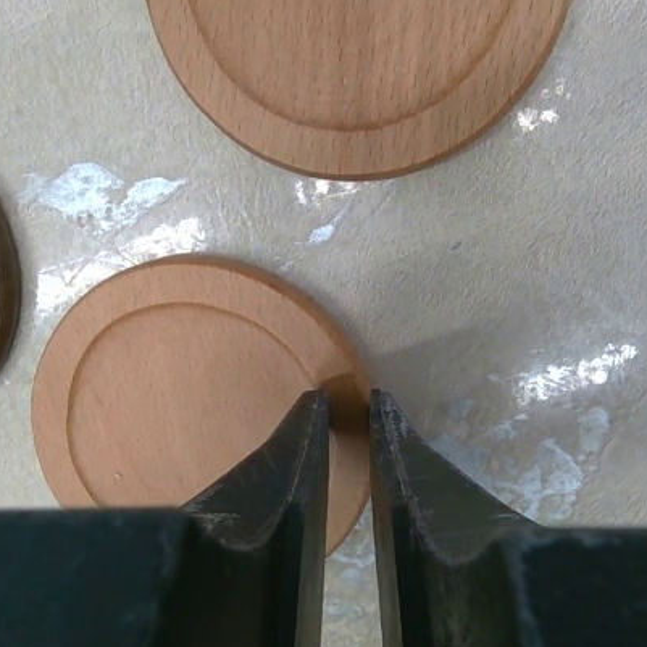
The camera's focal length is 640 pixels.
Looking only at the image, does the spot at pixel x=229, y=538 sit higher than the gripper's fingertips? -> No.
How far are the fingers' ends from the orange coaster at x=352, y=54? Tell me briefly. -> The gap from the gripper tips to the orange coaster at x=352, y=54 is around 7.8 cm.
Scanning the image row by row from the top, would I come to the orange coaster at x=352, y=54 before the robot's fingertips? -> Yes.
